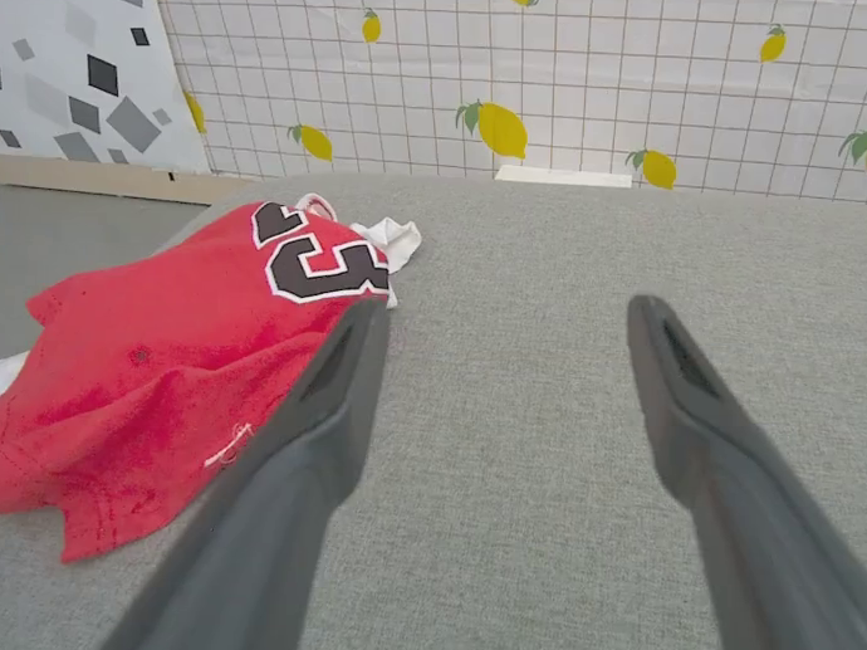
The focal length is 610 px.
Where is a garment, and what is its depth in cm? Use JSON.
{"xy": [174, 371], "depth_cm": 24.7}
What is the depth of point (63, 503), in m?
0.243
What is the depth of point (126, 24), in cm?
101.1
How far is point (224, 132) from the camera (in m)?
1.097
